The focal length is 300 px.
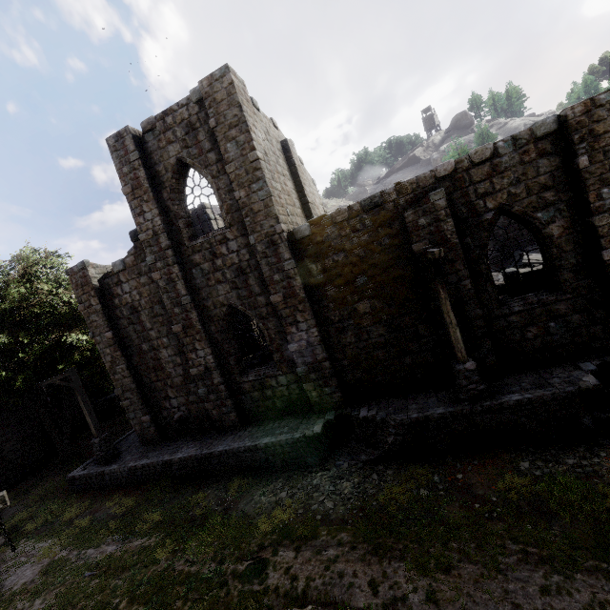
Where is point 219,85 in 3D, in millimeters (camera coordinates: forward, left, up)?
(10633, 2974, 7659)

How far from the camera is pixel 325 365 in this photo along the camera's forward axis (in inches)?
451

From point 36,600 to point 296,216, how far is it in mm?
15376

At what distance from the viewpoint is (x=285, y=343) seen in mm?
12062

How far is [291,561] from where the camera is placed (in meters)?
7.24

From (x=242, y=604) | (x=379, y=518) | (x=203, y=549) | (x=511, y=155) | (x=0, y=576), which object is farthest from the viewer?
(x=0, y=576)

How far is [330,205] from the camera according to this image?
72438mm

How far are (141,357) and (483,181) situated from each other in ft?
50.3

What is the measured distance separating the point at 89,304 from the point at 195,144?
8.81 meters

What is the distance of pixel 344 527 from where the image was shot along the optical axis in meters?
7.77

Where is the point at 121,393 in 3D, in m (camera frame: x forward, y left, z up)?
(14.62, 8.80, -4.23)

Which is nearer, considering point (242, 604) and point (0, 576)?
point (242, 604)

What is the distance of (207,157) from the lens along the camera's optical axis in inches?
455

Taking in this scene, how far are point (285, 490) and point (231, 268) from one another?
26.5 feet

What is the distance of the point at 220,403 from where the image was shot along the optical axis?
13.0m

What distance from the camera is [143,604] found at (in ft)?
24.2

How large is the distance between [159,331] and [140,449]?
6.11 metres

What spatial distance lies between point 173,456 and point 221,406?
8.59 feet

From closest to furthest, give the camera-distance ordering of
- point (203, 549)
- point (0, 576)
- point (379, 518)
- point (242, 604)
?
point (242, 604) → point (379, 518) → point (203, 549) → point (0, 576)

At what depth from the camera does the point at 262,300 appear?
11977 millimetres

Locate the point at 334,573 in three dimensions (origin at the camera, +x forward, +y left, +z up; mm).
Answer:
(6660, -635, -5859)

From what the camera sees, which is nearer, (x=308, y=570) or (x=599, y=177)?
(x=308, y=570)

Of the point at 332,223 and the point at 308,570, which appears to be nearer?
the point at 308,570
